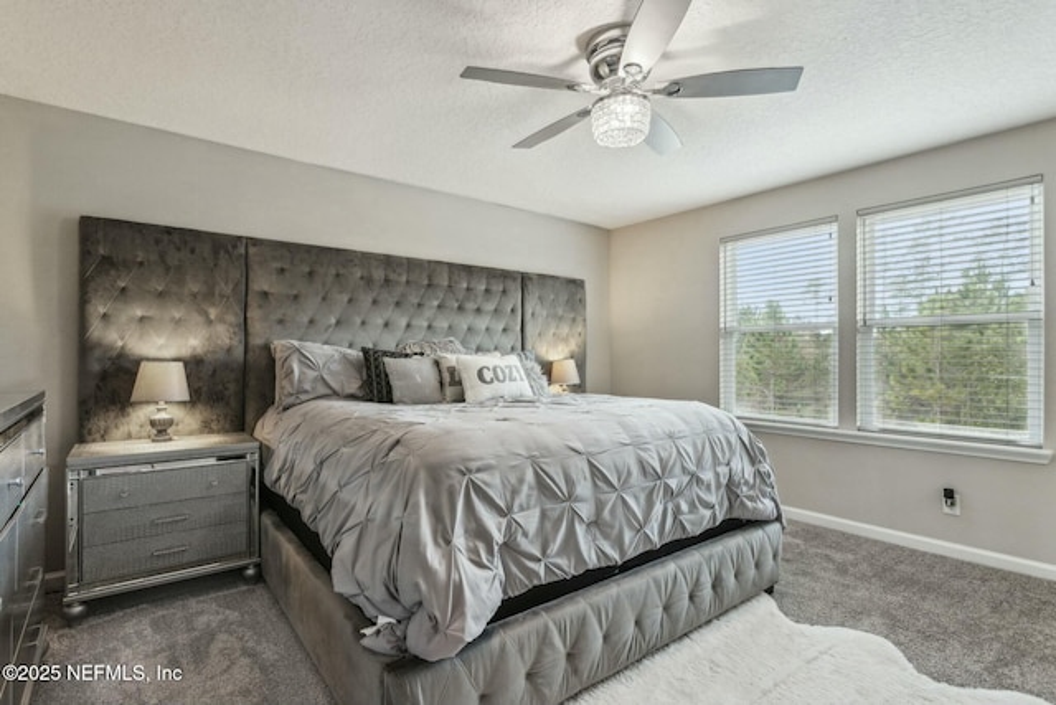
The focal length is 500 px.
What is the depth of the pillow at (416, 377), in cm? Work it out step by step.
Edges: (387, 378), (440, 378)
Real size ≈ 31.7 cm
Apparent size = 440 − 387 = 53 px
Distance = focal length × real size / apparent size = 500 × 31.7 / 53 = 299.1 cm
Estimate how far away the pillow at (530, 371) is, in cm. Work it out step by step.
Edges: (521, 351), (545, 396)
Real size ≈ 37.5 cm
Apparent size = √((545 − 521)² + (396 − 351)²) = 51 px
Distance = focal length × real size / apparent size = 500 × 37.5 / 51 = 367.6 cm
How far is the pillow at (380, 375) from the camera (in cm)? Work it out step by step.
Edges: (385, 350), (386, 403)
Real size ≈ 32.1 cm
Apparent size = √((386 − 385)² + (403 − 350)²) = 53 px
Distance = focal length × real size / apparent size = 500 × 32.1 / 53 = 302.8 cm
